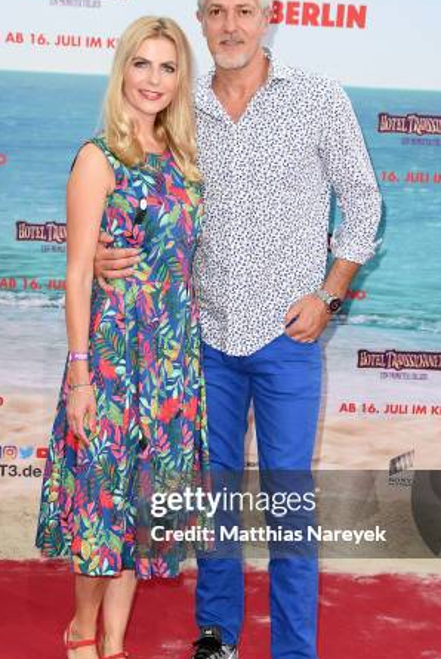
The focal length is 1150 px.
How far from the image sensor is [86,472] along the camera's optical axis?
2565mm

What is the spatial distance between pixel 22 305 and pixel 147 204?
1599 mm

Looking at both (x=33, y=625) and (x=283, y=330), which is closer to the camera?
(x=283, y=330)

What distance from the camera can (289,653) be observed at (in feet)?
8.69

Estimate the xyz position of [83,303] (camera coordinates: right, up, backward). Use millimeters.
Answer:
(-299, 56, -2498)

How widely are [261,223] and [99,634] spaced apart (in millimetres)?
1133

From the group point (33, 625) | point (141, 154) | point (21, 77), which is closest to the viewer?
point (141, 154)

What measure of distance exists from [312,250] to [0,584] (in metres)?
1.50

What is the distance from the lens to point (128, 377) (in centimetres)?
256

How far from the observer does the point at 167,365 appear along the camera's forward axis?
2579 millimetres

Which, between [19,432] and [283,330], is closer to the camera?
[283,330]

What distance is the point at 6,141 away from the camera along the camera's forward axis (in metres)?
3.93

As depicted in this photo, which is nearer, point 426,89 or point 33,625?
point 33,625

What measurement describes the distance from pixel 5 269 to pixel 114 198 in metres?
1.61

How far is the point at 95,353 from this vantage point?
2546mm

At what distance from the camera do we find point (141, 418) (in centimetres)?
259

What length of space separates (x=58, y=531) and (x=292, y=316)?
0.74m

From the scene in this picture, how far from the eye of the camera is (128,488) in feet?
8.52

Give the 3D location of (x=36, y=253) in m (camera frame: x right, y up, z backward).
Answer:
(-0.64, 0.27, -3.99)

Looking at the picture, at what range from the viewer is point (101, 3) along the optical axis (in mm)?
3803

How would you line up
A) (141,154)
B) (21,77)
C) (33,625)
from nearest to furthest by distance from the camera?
1. (141,154)
2. (33,625)
3. (21,77)

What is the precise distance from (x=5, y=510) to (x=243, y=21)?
6.69 feet

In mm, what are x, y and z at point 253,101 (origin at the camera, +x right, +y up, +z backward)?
(75, 514, -2596)
